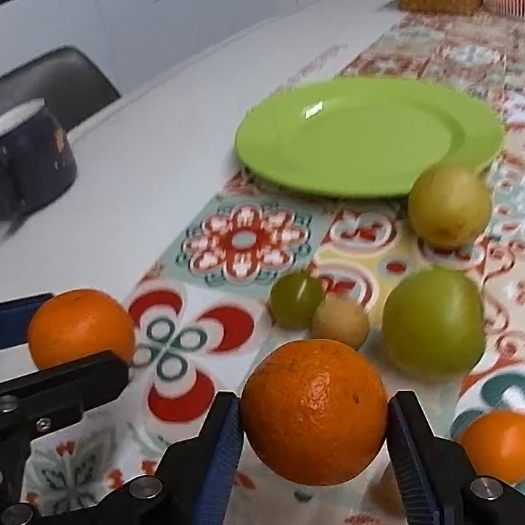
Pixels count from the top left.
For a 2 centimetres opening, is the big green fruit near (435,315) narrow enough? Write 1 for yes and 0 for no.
0
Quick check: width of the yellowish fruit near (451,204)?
4.6 centimetres
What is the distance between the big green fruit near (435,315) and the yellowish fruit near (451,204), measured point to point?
8.5 centimetres
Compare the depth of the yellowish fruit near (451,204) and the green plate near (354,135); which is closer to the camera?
The yellowish fruit
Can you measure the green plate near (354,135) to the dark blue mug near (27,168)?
29.1 centimetres
